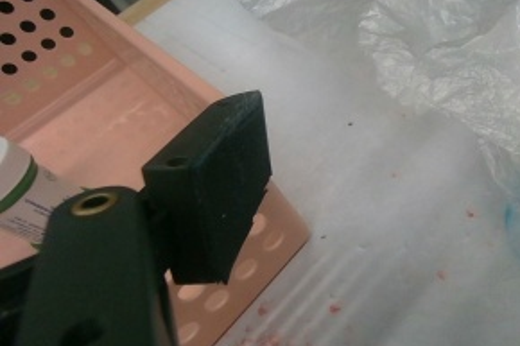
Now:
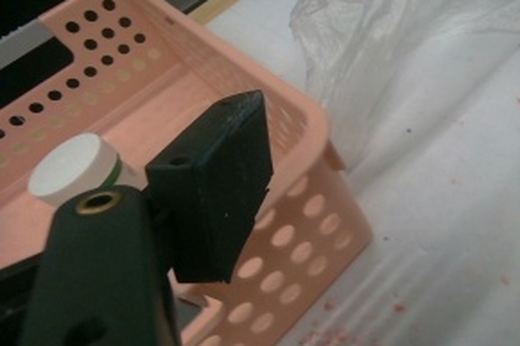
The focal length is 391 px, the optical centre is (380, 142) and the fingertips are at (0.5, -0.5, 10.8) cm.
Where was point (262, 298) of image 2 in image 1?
[184, 307]
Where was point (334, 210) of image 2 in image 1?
[265, 210]
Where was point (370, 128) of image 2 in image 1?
[309, 122]
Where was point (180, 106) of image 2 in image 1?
[118, 106]
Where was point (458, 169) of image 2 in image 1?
[398, 162]
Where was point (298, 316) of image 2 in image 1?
[230, 322]
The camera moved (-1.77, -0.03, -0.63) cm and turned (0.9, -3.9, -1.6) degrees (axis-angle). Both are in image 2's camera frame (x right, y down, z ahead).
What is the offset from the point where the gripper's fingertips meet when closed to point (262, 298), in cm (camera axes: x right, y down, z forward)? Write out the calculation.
Match in image 1: (184, 307)
Lens distortion: small
Corrected for the turn = (184, 307) rotated by (-0.9, 3.9, 1.6) degrees = (211, 304)
Shift in x = 211 - 262 = -51 px
Pixels from centre = 211 - 380 = -169 px
Depth = (focal length × move right - pixels from centre × move ahead) / shift = (391 × (-1.77) - (-169) × (-0.63)) / (-51) = (-692.07 - 106.47) / (-51) = -798.54 / (-51) = 15.7 cm
Right of the camera = (x - centre x) × depth / focal length = (262 - 380) × 15.7 / 391 = -4.7 cm
Down from the camera = (y - centre y) × depth / focal length = (298 - 142) × 15.7 / 391 = 6.3 cm
From the fingertips = (right, down, depth) - fingertips = (-4.7, 6.3, 15.7) - (0.5, -0.5, 10.8) = (-5.2, 6.8, 4.9) cm
Between the fingers? no
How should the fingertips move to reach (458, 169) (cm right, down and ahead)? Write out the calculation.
Match in image 1: (398, 162)
Lens distortion: small
Corrected for the turn = (398, 162) rotated by (-0.9, 3.9, 1.6) degrees = (424, 169)
Shift in x = 424 - 458 = -34 px
Pixels from centre = 424 - 380 = 44 px
Depth = (focal length × move right - pixels from centre × move ahead) / shift = (391 × (-1.77) - 44 × (-0.63)) / (-34) = (-692.07 - (-27.72)) / (-34) = -664.35 / (-34) = 19.5 cm
Right of the camera = (x - centre x) × depth / focal length = (458 - 380) × 19.5 / 391 = 3.9 cm
Down from the camera = (y - centre y) × depth / focal length = (169 - 142) × 19.5 / 391 = 1.3 cm
From the fingertips = (right, down, depth) - fingertips = (3.9, 1.3, 19.5) - (0.5, -0.5, 10.8) = (3.4, 1.8, 8.7) cm
Between the fingers? no
